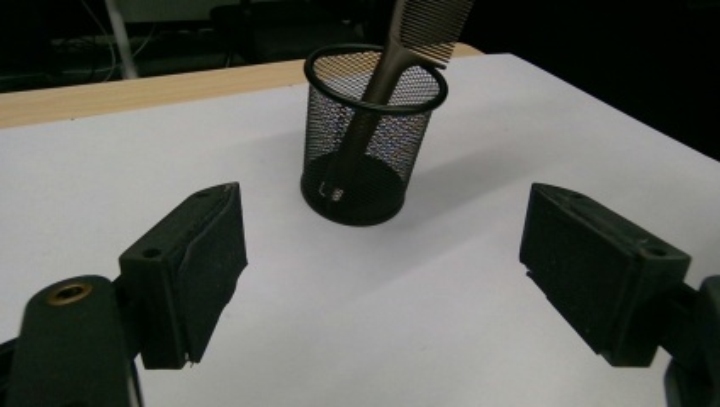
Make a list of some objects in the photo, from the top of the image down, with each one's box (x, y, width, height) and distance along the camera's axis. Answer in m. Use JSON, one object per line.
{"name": "black comb", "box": [321, 0, 153, 202], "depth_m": 0.244}
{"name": "black mesh pen holder", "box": [301, 44, 147, 182], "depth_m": 0.257}

